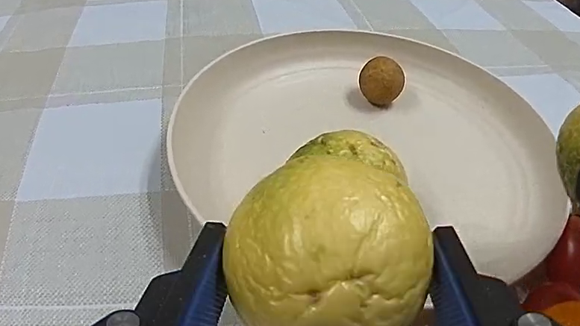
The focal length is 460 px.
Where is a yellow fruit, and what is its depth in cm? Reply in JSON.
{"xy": [330, 241], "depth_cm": 9.7}
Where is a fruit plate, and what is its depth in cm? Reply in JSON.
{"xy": [475, 150], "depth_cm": 26.8}
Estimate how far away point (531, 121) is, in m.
0.272
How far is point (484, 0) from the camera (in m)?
0.509
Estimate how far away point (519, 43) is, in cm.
41.8
